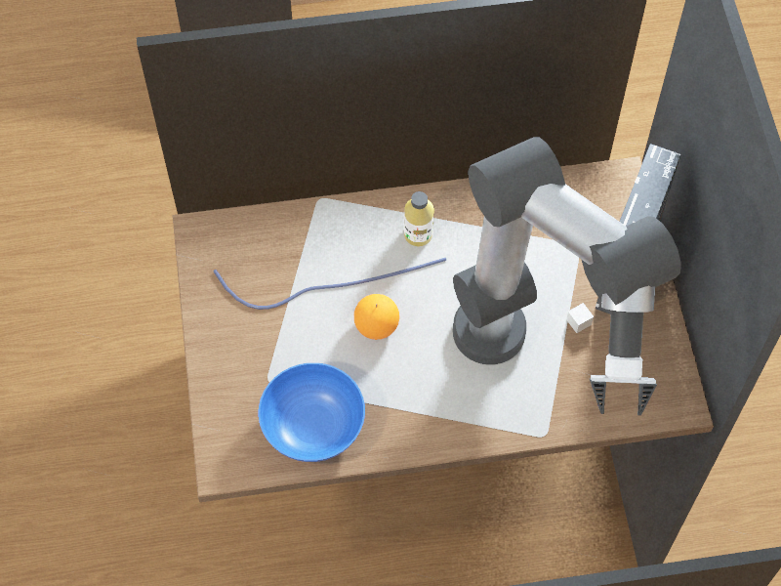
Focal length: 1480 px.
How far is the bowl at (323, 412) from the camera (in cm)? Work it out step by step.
Real size ≈ 18.3 cm
Edge pixels: (259, 412), (364, 412)
Size in pixels = 364 − 259 = 105 px
Depth = focal length × real size / size in pixels = 1480 × 18.3 / 105 = 257.9 cm
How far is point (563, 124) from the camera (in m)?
3.035
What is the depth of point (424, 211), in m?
2.688
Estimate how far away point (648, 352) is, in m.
2.671
